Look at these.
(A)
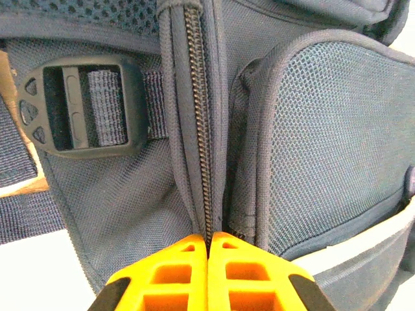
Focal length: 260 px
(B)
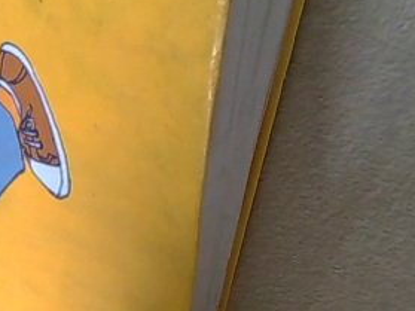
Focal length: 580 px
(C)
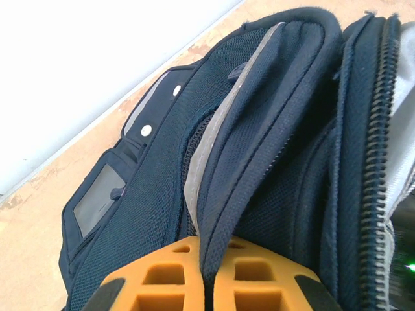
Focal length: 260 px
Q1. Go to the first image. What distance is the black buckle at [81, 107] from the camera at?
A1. 9.8 cm

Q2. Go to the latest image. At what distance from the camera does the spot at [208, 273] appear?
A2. 6.5 cm

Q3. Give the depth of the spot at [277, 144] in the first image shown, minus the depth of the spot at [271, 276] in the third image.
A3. 3.8 cm

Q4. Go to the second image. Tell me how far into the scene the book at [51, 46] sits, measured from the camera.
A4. 8.4 cm

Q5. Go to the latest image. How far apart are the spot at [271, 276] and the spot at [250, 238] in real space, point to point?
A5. 1.7 cm

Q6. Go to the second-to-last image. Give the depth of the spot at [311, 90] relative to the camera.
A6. 7.0 cm

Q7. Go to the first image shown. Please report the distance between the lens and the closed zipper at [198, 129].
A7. 8.6 cm

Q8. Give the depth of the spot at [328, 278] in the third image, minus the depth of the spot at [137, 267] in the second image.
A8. -2.1 cm

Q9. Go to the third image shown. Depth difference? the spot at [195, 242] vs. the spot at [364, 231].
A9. 2.4 cm

